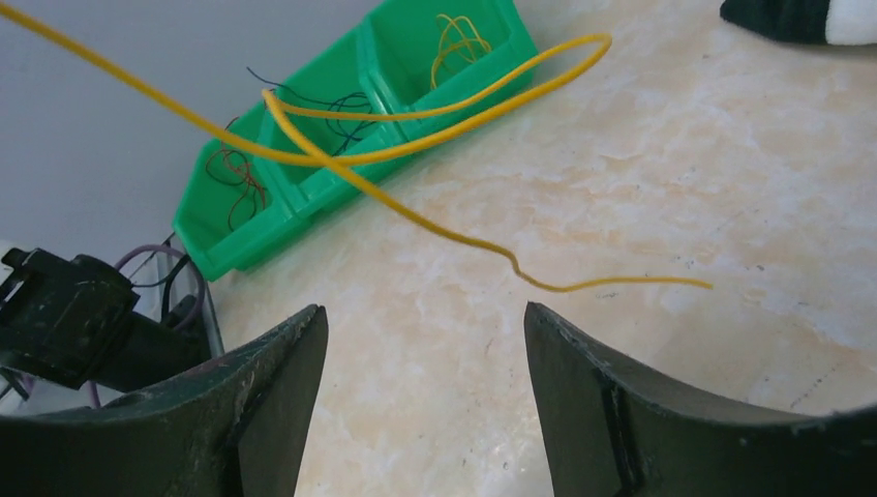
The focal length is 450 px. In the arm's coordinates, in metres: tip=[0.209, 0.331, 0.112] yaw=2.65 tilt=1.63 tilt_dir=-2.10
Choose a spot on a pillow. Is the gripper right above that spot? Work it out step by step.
Pillow: at (795, 21)
Where the gripper would land: (540, 421)
Error right in the picture ≈ 0.187 m
Error up in the picture ≈ 0.163 m
Picture right, in the arm's axes = (cos(yaw), sin(yaw)) = (cos(2.65), sin(2.65)) = (-0.882, 0.472)
Picture up, in the arm's axes = (-sin(yaw), cos(yaw)) = (-0.472, -0.882)
Move = error right × picture right + error up × picture up = 0.187 × (-0.882, 0.472) + 0.163 × (-0.472, -0.882) = (-0.242, -0.056) m
Target = tip + move = (0.209, 0.331) + (-0.242, -0.056) = (-0.033, 0.275) m
Distance to move = √((-0.242)² + (-0.056)²) = 0.248 m
Lined up (within 0.02 m)? 0.248 ≥ 0.02, so no
